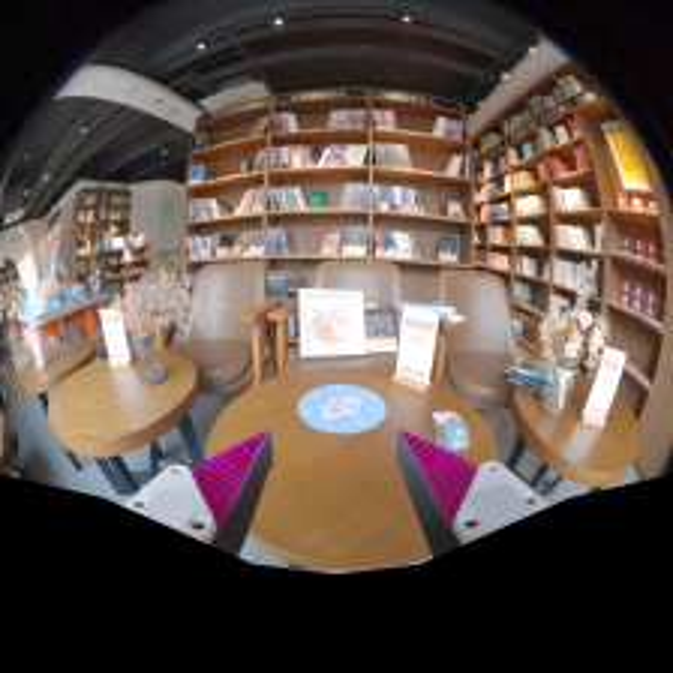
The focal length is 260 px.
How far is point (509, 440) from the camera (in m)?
1.169
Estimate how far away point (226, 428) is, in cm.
48.6
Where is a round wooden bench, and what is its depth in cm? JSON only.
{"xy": [338, 497], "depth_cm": 34.8}
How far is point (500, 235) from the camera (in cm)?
295.6
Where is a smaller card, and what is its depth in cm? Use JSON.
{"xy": [419, 356], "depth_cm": 66.7}
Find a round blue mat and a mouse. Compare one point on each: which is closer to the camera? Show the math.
Round blue mat: at (344, 410), depth ≈ 57.9 cm
Mouse: at (449, 431), depth ≈ 45.0 cm
Comparison: 45.0 < 57.9
Answer: mouse
